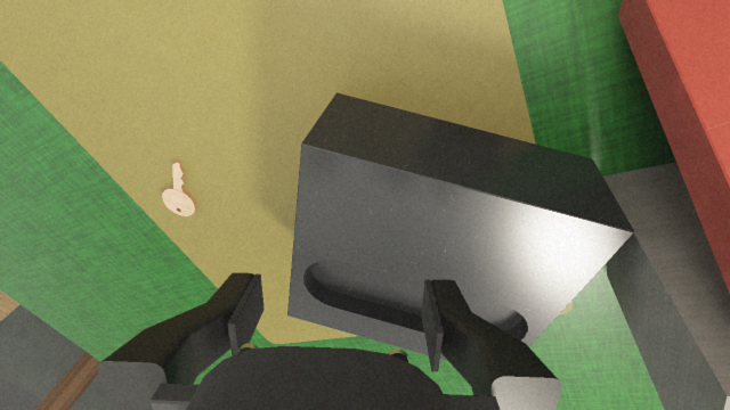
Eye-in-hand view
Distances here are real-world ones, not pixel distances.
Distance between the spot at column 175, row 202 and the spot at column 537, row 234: 241mm
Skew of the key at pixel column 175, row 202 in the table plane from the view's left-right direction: 90 deg
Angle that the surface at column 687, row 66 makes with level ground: 56 deg
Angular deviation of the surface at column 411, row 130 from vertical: 0 deg
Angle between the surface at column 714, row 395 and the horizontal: 90 deg
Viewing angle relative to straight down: 39 deg
